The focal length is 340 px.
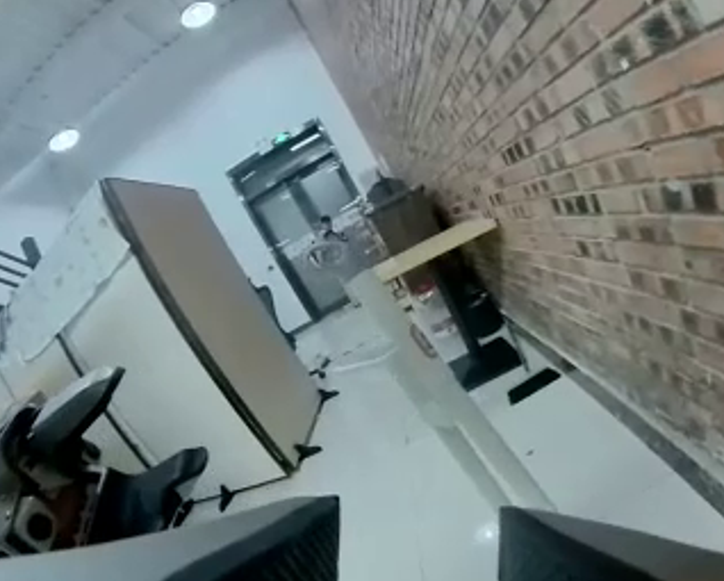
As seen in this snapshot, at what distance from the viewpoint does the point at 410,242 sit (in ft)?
7.334

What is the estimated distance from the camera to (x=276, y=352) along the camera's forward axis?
2.320 meters

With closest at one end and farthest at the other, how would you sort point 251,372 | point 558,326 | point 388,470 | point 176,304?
1. point 558,326
2. point 388,470
3. point 176,304
4. point 251,372

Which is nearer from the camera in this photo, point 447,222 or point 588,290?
point 588,290

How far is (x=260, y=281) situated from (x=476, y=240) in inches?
199.85

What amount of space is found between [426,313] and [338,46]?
280.0 centimetres

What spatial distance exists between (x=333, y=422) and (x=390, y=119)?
225.6 centimetres

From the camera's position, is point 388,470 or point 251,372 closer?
point 388,470

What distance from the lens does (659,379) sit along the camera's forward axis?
2.029 ft

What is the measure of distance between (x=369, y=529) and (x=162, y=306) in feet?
4.475

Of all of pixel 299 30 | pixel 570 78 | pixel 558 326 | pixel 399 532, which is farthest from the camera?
pixel 299 30

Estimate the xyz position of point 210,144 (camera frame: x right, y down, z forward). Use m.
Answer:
(-2.757, -2.645, 5.981)

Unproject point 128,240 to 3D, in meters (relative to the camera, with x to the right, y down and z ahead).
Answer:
(-1.130, -0.262, 1.556)

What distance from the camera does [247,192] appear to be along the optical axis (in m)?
6.185

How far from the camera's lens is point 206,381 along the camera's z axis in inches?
64.95

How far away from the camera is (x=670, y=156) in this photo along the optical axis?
1.251ft

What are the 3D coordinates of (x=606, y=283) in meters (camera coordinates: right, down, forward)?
(0.603, -0.032, 0.724)

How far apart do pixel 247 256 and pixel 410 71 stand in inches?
209.39

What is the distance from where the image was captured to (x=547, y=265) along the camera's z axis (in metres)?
1.049

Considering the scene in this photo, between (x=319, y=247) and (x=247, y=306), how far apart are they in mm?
3780

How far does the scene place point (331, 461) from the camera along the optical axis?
167.3 cm

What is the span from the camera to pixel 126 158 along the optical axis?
597.7 centimetres
